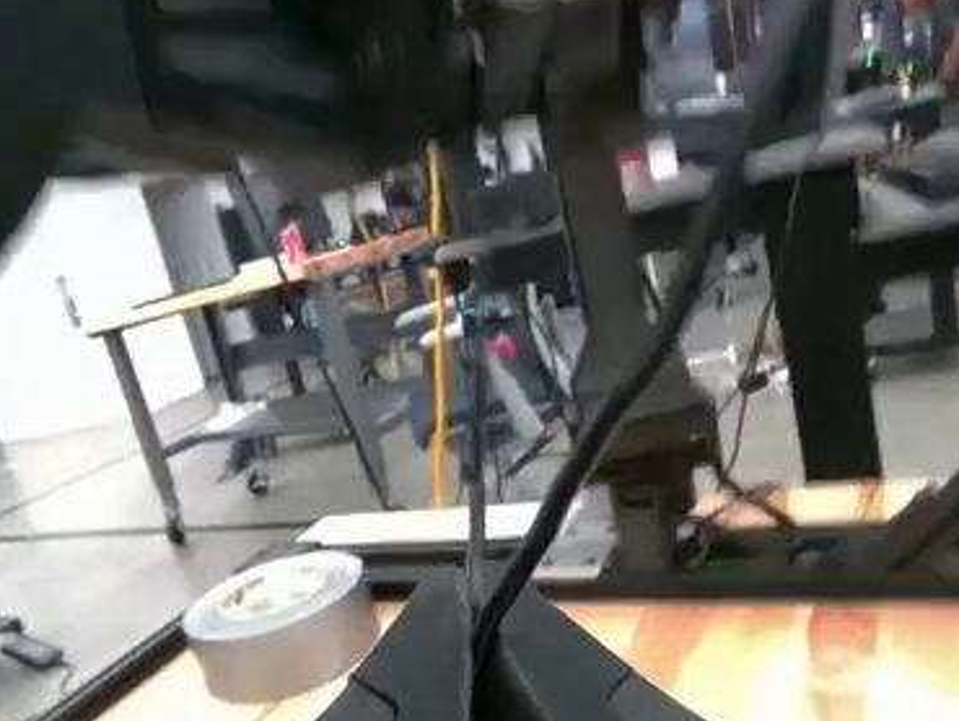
How wide is the tape roll at (x=283, y=623), so I know how far to open the claw, in m? Tell me briefly. Answer: 0.131 m, roughly.
